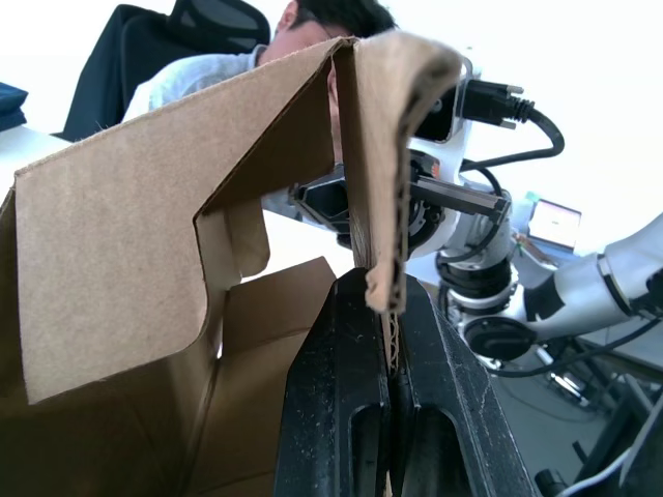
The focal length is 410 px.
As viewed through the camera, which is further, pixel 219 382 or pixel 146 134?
pixel 219 382

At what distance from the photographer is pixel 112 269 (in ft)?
0.210

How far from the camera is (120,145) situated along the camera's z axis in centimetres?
6.8

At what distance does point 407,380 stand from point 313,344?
0.016 metres

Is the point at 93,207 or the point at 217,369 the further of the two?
the point at 217,369

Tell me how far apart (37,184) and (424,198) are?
0.168m

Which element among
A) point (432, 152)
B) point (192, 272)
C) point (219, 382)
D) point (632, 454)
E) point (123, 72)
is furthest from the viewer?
point (123, 72)

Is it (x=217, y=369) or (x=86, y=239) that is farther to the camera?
(x=217, y=369)

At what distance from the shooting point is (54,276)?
6.6cm

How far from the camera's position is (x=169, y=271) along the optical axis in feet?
0.205

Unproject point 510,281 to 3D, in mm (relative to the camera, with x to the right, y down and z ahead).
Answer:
(155, 32, 353)

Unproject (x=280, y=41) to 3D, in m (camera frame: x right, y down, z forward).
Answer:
(-0.097, -0.378, 0.754)

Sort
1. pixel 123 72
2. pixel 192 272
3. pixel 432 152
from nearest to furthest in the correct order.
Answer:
pixel 192 272 → pixel 432 152 → pixel 123 72

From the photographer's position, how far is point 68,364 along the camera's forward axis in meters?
0.063

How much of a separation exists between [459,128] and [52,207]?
190mm

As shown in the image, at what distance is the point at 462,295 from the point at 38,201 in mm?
337

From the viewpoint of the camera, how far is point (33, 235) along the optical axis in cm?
6.7

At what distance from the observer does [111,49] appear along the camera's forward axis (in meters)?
0.996

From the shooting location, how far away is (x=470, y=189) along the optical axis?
0.192 metres

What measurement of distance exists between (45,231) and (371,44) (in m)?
0.062

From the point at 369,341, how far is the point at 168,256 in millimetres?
35

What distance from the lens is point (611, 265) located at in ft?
1.098

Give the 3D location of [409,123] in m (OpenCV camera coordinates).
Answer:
(0.012, -0.019, 0.063)
